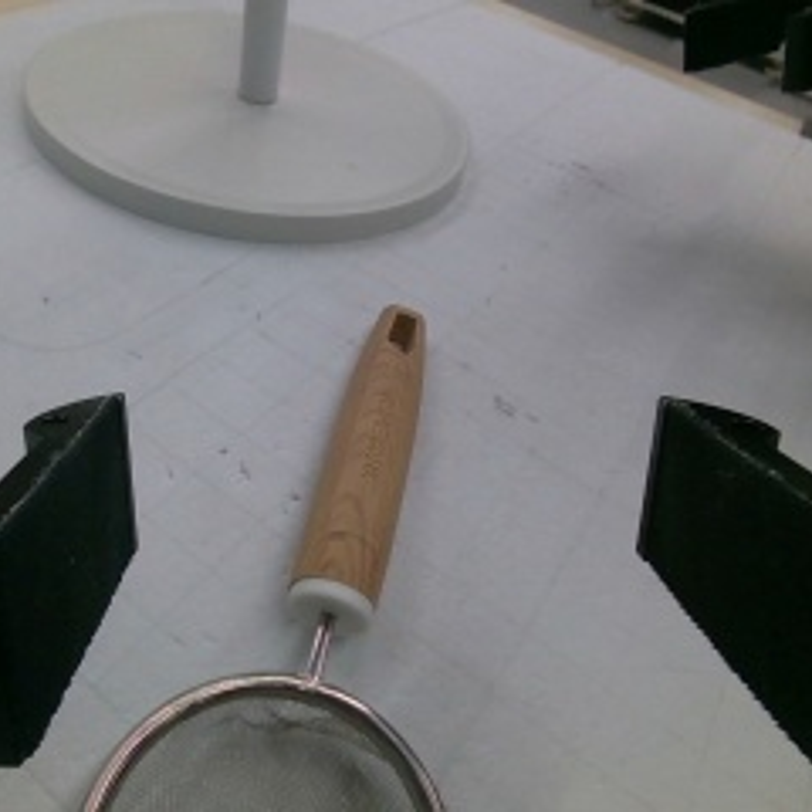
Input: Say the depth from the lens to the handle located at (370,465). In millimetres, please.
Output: Approx. 196 mm.
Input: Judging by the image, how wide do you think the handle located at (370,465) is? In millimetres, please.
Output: Approx. 22 mm.
